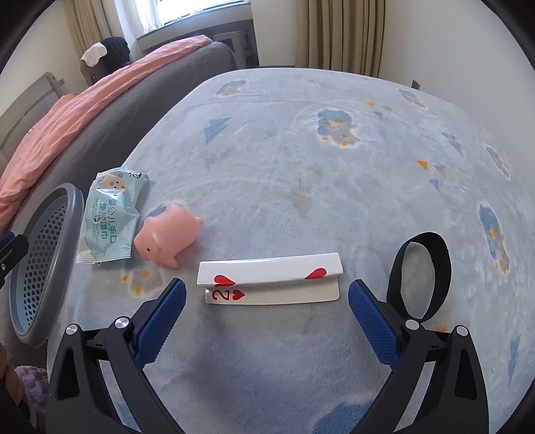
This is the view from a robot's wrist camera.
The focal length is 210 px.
The playing card at (x=220, y=274) has a width of 0.6 in.
The distance from the light blue patterned blanket at (x=288, y=162) to the pink toy pig at (x=166, y=234) is 4.8 in.
Measured from the camera, the closer of the light blue patterned blanket and the playing card at (x=220, y=274) is the playing card.
